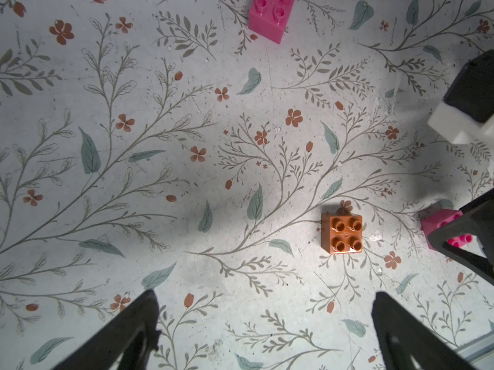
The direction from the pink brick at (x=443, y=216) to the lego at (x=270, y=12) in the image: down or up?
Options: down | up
up
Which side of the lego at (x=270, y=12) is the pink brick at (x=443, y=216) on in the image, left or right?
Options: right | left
right
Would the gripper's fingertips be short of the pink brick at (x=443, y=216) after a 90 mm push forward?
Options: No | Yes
Yes
